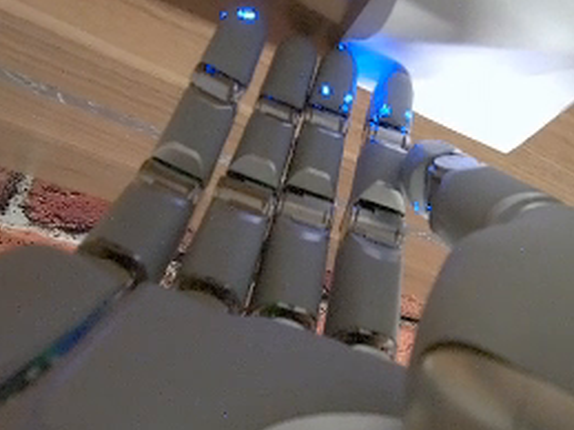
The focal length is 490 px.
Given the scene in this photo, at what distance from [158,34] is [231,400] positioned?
0.539 feet

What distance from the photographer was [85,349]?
6.7cm

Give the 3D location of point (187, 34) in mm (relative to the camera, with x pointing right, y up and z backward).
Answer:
(-37, 64, -191)

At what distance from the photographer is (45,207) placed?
0.52 m

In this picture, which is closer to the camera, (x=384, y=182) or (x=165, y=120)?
(x=384, y=182)

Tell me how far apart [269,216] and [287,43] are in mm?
55

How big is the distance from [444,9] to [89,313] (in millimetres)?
112

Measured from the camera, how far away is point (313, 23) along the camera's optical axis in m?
0.16

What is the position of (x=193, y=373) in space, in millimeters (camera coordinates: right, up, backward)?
(-12, -19, -66)

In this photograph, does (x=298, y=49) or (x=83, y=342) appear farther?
(x=298, y=49)

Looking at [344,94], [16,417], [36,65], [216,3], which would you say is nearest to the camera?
[16,417]

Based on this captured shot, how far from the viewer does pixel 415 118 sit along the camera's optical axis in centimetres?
19.7

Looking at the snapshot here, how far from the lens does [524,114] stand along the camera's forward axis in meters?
0.17

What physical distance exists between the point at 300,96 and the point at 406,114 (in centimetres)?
3.1

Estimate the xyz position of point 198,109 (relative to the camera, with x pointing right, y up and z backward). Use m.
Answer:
(-0.020, 0.023, -0.119)

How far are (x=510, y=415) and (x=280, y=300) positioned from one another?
2.61 inches

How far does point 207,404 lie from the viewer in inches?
2.47

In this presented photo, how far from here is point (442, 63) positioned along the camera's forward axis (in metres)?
0.15

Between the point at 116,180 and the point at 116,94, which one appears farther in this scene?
the point at 116,180

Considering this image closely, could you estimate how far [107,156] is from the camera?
37.6cm

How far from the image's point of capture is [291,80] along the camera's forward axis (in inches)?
5.34

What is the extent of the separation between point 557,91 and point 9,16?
0.22 meters

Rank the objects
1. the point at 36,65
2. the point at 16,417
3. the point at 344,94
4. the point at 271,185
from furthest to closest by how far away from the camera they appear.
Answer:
the point at 36,65 → the point at 344,94 → the point at 271,185 → the point at 16,417
